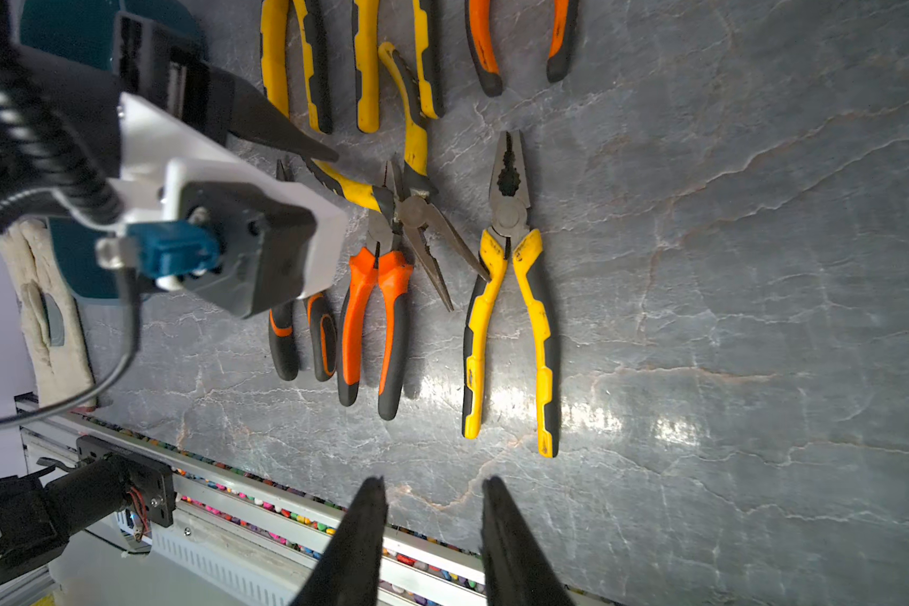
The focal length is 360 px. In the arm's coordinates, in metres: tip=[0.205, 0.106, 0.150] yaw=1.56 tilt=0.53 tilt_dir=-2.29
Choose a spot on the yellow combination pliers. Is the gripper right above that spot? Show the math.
Yellow combination pliers: at (541, 320)
Where the gripper would land: (523, 355)
Gap right in the picture ≈ 0.011 m
Gap up in the picture ≈ 0.024 m
Picture right, in the arm's axes = (cos(yaw), sin(yaw)) = (cos(1.56), sin(1.56)) = (0.011, 1.000)
Picture up, in the arm's axes = (-sin(yaw), cos(yaw)) = (-1.000, 0.011)
Move = gap right · picture right + gap up · picture up = 0.011 · (0.011, 1.000) + 0.024 · (-1.000, 0.011) = (-0.024, 0.011) m
New position = tip + move = (0.205, 0.106) + (-0.024, 0.011) = (0.181, 0.117) m
Distance to move = √((-0.024)² + 0.011²) = 0.026 m
Lined up (within 0.02 m)? 0.026 ≥ 0.02, so no
